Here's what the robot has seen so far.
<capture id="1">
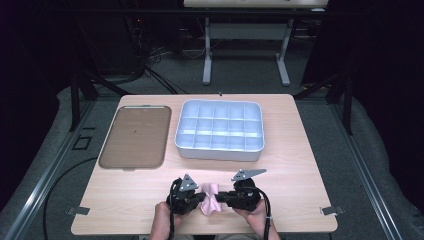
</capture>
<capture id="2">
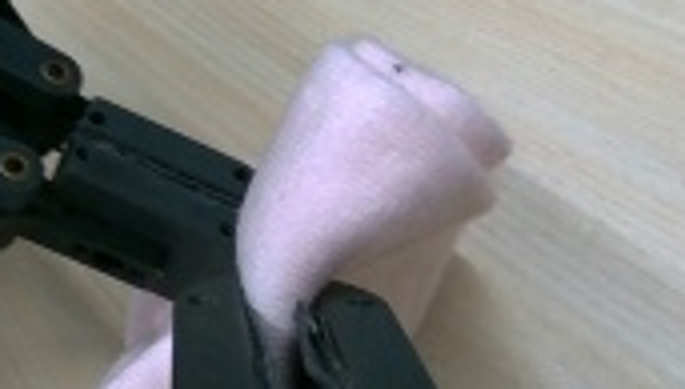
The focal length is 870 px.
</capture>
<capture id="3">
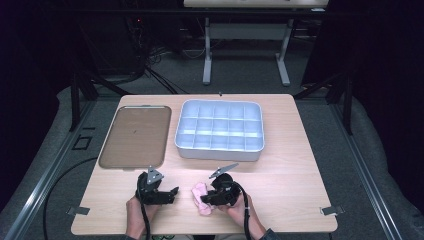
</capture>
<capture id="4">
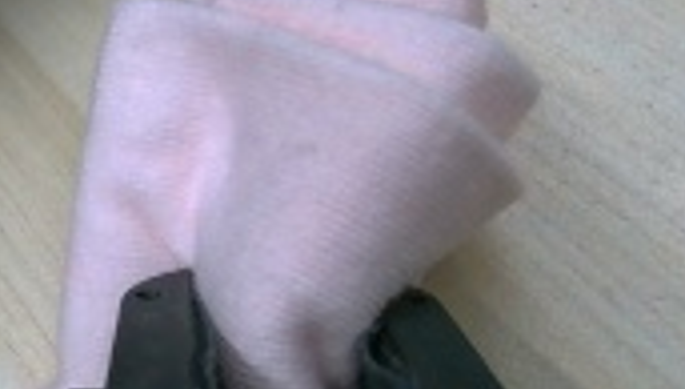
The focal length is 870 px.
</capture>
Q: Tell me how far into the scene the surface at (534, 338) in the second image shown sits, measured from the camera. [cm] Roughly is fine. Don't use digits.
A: Seventeen centimetres
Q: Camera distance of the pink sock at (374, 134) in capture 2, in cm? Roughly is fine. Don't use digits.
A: Nine centimetres
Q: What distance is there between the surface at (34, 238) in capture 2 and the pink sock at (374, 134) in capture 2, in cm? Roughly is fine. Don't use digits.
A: Eight centimetres
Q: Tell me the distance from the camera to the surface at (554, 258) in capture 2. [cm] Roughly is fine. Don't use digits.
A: Seventeen centimetres
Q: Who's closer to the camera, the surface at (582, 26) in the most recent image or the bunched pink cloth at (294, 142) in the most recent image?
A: The bunched pink cloth at (294, 142) in the most recent image
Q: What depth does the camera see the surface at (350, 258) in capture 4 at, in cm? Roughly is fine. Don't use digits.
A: Eight centimetres
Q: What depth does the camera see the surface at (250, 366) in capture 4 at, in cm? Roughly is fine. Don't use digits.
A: Eight centimetres
